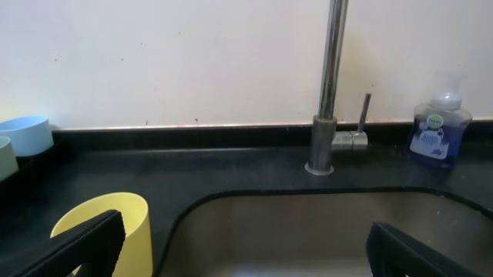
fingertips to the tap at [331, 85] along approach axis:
29.6 centimetres
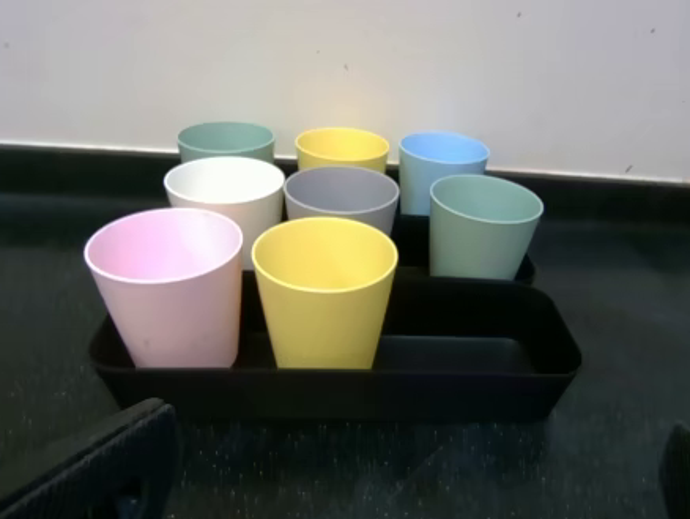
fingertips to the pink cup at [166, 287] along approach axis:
14.5 centimetres
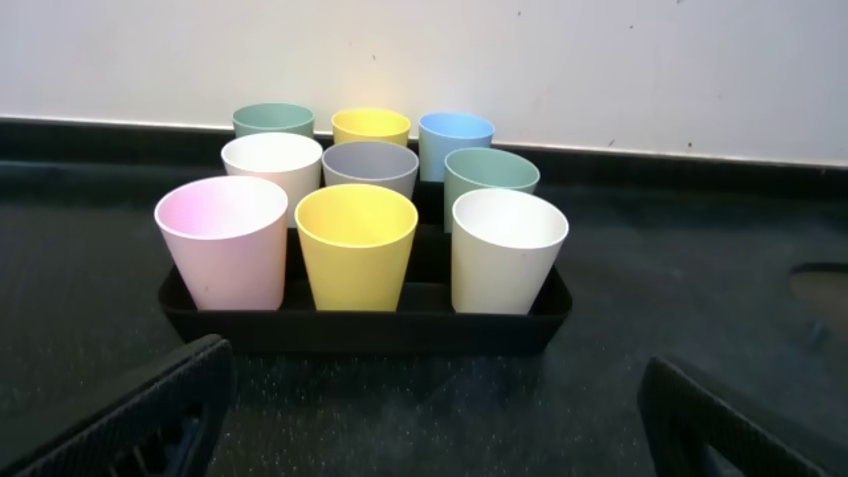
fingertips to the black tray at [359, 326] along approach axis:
15.4 centimetres
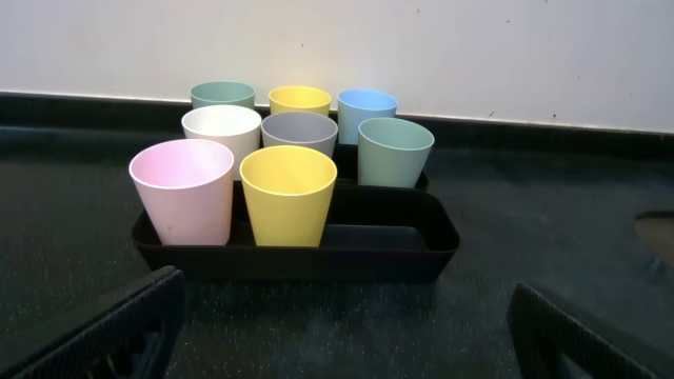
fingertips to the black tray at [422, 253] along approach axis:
16.6 centimetres
